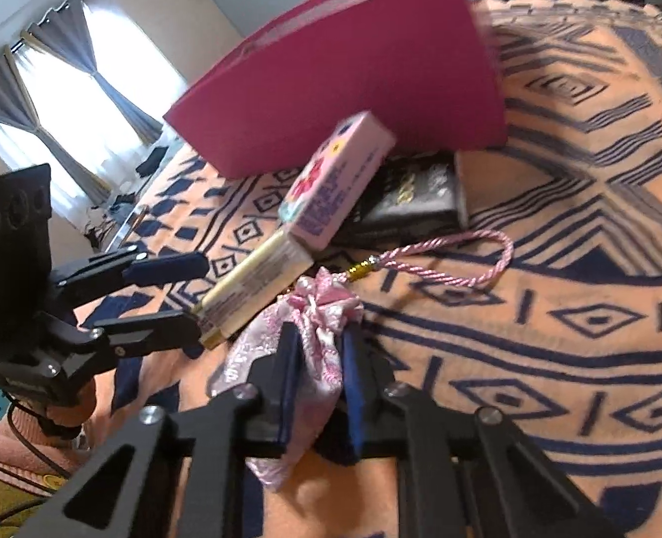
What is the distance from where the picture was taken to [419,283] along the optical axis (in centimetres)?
14.1

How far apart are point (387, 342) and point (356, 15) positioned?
15.9 cm

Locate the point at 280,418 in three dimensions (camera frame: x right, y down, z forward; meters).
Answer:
(-0.013, 0.039, 0.073)

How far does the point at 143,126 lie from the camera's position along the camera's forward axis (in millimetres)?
2018

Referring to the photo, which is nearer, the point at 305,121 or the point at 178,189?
the point at 305,121

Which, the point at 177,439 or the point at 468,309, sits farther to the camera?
the point at 468,309

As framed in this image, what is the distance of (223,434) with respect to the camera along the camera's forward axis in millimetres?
62

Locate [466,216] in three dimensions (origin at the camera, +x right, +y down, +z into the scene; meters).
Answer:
(0.065, -0.024, 0.135)

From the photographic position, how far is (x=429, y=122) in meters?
0.161

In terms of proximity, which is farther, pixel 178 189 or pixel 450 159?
pixel 178 189

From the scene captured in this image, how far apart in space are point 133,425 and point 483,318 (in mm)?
128

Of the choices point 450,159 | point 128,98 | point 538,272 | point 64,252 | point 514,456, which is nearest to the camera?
point 514,456

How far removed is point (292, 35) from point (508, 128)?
143 millimetres

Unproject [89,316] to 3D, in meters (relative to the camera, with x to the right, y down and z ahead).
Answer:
(-0.351, 0.074, 0.344)

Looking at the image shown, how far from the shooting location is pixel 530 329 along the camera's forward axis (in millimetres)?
102

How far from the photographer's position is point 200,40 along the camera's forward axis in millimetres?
1932

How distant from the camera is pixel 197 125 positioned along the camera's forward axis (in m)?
0.242

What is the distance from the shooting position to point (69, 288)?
14.6 centimetres

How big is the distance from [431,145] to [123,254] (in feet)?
0.737

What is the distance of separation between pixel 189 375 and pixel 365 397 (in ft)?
0.508

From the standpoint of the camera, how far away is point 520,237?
4.85 inches

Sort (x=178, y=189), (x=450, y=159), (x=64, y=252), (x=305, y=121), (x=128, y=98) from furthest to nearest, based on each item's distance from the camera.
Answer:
(x=128, y=98), (x=64, y=252), (x=178, y=189), (x=305, y=121), (x=450, y=159)

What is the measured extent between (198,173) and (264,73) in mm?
264
